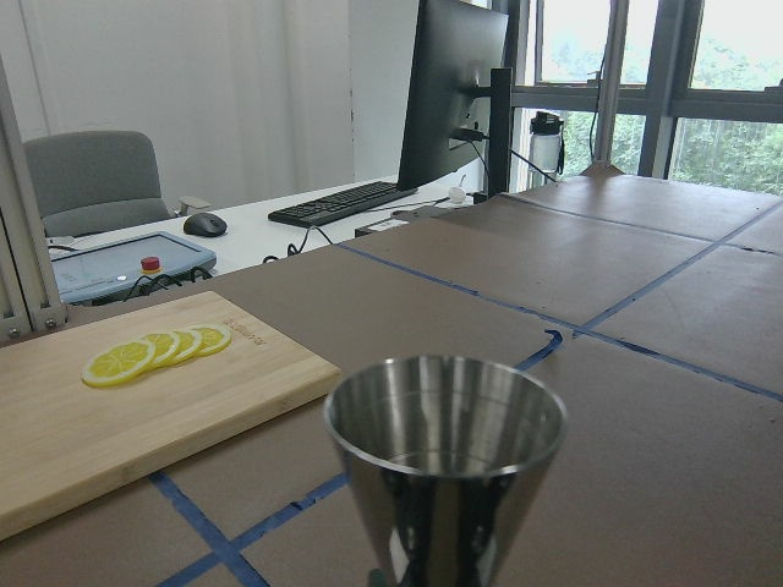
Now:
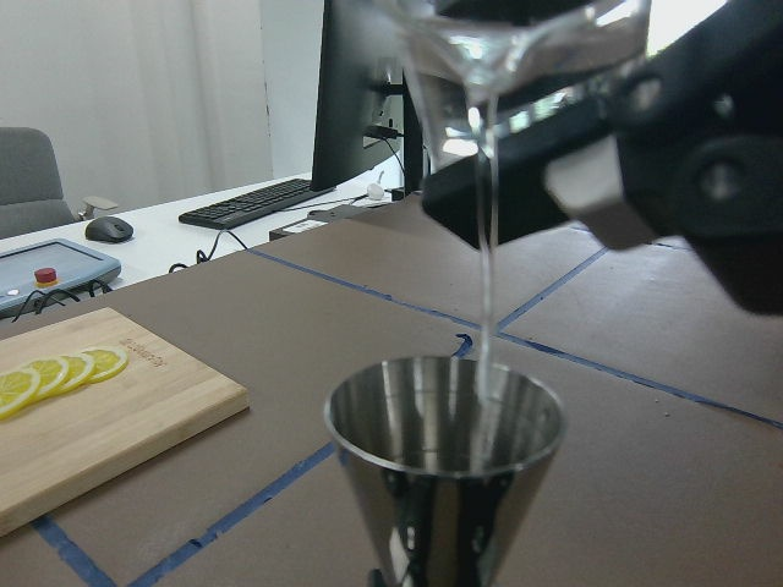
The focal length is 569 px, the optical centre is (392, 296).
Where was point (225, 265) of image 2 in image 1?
[314, 258]
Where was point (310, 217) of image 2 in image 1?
[393, 216]
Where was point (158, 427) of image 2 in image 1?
[260, 398]
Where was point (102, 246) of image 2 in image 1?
[198, 240]
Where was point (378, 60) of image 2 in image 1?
[467, 63]
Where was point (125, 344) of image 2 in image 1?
[228, 324]
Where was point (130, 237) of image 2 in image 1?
[223, 233]
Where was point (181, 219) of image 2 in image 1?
[270, 217]
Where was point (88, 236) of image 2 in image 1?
[186, 230]
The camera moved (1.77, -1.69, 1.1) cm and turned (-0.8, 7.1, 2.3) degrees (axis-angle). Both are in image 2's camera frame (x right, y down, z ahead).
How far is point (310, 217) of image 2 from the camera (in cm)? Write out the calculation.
In image 1: (393, 216)
Lens distortion: small
With the camera's turn undone = (393, 216) rotated by (0.8, -7.1, -2.3) degrees = (319, 209)
Parallax in x = 319 - 310 = 9 px, too small to triangulate
Depth ~ 111.6 cm
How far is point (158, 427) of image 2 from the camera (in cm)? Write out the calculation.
In image 1: (260, 398)
Lens distortion: small
With the camera's turn undone = (260, 398) rotated by (0.8, -7.1, -2.3) degrees = (188, 400)
Parallax in x = 188 - 158 = 30 px
Pixels from centre = 188 - 392 = -204 px
Depth = (focal length * move right - pixels from centre * move ahead) / parallax = (569 * 1.77 - (-204) * 1.1) / 30 = (1007.13 - (-224.4)) / 30 = 1231.53 / 30 = 41.1 cm
